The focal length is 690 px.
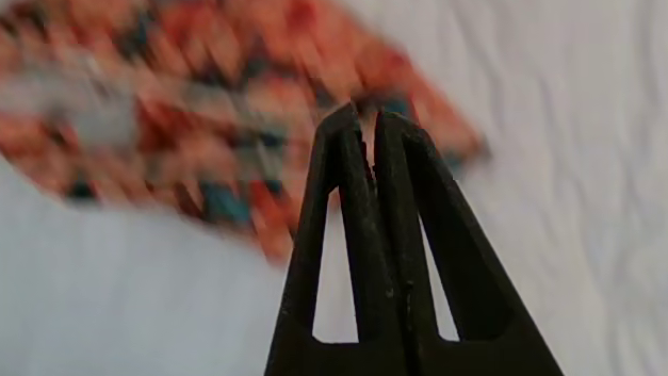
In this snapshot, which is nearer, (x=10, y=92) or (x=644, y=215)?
(x=644, y=215)

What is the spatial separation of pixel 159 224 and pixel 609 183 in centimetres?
46.7

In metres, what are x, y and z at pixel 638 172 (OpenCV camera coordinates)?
(0.276, -0.015, 0.621)

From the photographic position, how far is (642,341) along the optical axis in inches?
24.05

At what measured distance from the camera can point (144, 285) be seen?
754 millimetres

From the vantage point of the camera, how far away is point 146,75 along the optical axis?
74.4 cm

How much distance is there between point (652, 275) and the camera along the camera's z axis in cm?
61.2

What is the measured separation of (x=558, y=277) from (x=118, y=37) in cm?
52.7

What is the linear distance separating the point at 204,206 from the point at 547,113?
357 millimetres

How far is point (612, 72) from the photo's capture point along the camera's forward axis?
0.635m

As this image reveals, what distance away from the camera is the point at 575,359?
62.5cm

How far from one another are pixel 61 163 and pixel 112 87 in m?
0.108

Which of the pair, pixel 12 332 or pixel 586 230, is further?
pixel 12 332

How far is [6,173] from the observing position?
2.688ft

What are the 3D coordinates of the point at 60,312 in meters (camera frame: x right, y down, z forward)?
(-0.316, 0.143, 0.784)

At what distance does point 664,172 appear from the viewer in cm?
61.5

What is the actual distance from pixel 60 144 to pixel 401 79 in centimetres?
40.1

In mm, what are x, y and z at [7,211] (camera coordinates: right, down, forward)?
(-395, 28, 816)

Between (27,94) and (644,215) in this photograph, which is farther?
(27,94)

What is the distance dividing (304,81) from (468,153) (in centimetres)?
17.7

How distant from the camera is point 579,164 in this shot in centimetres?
63.8
